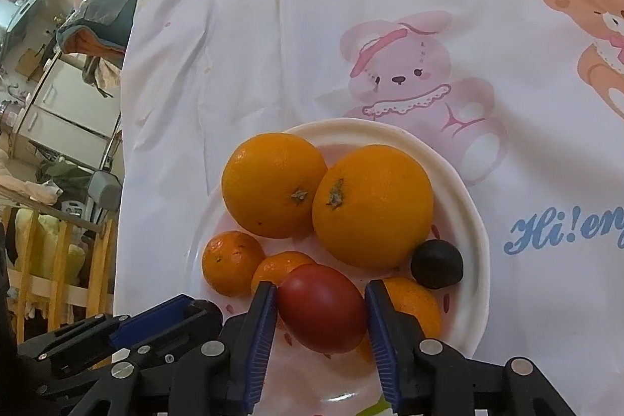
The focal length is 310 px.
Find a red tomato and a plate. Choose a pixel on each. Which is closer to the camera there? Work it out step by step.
Red tomato: at (322, 307), depth ≈ 10.6 cm
Plate: at (322, 404), depth ≈ 15.1 cm
Depths: 10.6 < 15.1
Closer to the camera: red tomato
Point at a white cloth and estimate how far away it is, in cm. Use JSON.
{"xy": [520, 73], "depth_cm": 13.7}
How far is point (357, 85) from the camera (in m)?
0.204
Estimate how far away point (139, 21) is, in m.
0.321
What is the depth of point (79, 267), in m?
1.370
